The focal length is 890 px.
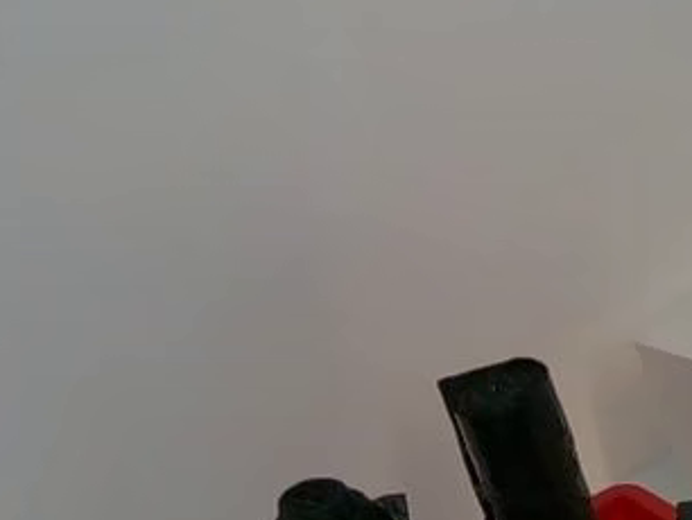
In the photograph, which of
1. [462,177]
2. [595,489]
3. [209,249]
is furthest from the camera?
[595,489]

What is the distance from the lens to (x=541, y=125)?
0.501 metres

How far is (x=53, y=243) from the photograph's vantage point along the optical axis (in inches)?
16.86

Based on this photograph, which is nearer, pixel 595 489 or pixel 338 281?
pixel 338 281

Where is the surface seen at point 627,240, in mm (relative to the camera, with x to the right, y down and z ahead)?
(173, -12, 532)

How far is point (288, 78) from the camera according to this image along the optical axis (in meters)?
0.452

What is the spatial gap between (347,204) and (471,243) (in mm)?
77

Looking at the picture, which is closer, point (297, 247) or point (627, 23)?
point (297, 247)

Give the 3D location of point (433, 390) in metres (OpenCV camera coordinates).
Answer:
(0.050, 0.073, 0.503)

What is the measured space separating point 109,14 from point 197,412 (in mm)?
196

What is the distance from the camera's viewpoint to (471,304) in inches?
19.79

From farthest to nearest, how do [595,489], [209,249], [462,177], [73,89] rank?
[595,489], [462,177], [209,249], [73,89]

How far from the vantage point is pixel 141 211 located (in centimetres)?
43.9

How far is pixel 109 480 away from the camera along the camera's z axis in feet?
1.478

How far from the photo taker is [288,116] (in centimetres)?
45.5

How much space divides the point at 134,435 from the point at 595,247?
279mm

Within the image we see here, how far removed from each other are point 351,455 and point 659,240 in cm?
23.1

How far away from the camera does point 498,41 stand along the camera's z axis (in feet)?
1.592

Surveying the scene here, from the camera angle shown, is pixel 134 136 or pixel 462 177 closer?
pixel 134 136

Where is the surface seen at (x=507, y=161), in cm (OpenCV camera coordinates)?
(9.2, -5.6, 49.7)

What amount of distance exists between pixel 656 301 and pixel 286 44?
280mm

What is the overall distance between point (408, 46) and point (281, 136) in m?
0.083

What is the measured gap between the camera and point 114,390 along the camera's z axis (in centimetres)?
44.6
